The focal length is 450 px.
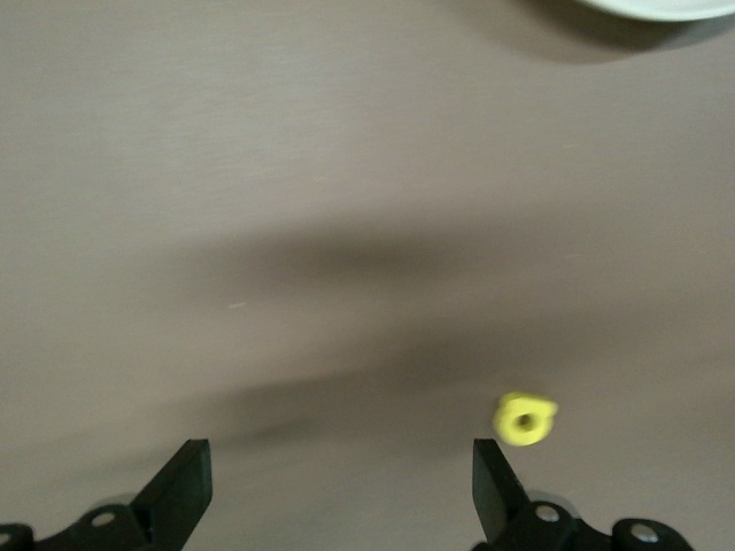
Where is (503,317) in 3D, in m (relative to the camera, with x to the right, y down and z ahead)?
(0.064, 0.018, 0.216)

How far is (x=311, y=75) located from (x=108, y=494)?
21.1cm

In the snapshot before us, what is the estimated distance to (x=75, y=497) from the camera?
20.6 cm

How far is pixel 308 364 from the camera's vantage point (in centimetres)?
20.7

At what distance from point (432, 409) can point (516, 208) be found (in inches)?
4.14

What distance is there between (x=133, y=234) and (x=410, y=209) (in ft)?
0.388

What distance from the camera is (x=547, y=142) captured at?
0.200 meters

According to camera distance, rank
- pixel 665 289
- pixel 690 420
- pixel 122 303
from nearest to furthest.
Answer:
1. pixel 122 303
2. pixel 665 289
3. pixel 690 420

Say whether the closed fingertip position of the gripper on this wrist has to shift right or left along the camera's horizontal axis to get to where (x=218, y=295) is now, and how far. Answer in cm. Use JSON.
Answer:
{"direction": "left", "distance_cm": 5.7}

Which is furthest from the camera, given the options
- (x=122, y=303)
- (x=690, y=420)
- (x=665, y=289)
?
(x=690, y=420)

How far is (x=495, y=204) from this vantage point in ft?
0.666

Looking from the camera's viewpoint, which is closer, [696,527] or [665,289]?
[665,289]

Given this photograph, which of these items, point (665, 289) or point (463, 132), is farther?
point (665, 289)

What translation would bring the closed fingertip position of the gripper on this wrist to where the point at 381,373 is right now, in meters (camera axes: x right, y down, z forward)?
(0.015, -0.018, 0.049)

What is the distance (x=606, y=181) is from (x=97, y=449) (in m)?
0.267

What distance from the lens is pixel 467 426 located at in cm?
22.6

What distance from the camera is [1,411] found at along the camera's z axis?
0.193 meters

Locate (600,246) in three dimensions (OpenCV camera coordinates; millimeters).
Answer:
(111, -17, 214)

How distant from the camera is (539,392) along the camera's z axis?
22.7 cm

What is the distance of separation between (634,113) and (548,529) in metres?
0.186

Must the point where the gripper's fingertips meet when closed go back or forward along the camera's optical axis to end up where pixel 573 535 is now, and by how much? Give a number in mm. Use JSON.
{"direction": "back", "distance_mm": 66}

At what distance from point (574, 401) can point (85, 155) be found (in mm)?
254

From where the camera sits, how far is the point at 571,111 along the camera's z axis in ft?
0.649

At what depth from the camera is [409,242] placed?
202 millimetres

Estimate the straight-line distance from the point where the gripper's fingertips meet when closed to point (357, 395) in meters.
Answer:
0.051

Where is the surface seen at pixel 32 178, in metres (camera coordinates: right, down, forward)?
(-0.135, -0.041, 0.176)

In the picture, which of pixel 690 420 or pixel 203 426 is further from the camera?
pixel 690 420
